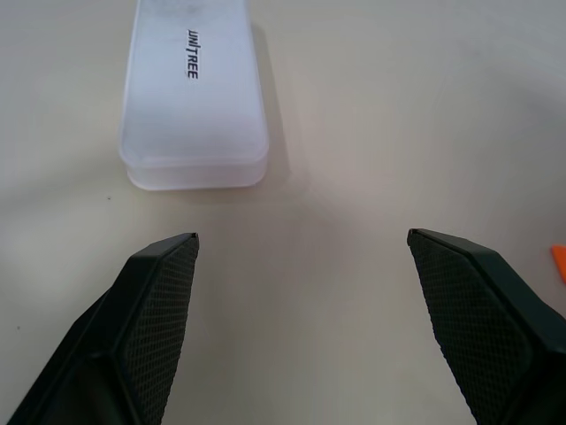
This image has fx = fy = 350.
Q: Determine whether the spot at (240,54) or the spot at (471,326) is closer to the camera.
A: The spot at (471,326).
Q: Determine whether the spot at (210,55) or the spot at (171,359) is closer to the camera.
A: The spot at (171,359).
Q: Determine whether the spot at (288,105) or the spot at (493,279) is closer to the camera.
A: The spot at (493,279).
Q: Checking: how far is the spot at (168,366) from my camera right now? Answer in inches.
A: 2.9 inches.
